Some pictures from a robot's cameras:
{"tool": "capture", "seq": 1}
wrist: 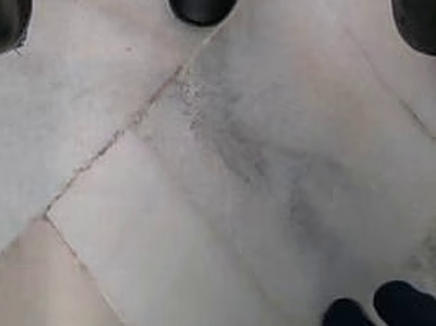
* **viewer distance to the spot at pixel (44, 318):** 0.59 m
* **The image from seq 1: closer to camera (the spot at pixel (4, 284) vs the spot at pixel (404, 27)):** the spot at pixel (404, 27)
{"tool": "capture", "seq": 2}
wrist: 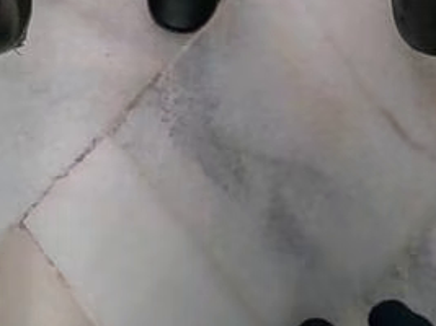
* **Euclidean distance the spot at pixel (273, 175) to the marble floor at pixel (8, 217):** 0.24 m
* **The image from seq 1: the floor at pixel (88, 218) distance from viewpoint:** 0.59 m
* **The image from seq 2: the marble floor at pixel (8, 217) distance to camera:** 0.58 m
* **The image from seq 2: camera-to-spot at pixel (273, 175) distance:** 0.60 m
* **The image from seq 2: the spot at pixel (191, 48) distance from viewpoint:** 0.59 m
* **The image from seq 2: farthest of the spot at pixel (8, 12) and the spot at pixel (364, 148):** the spot at pixel (364, 148)
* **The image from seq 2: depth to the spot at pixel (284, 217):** 0.60 m
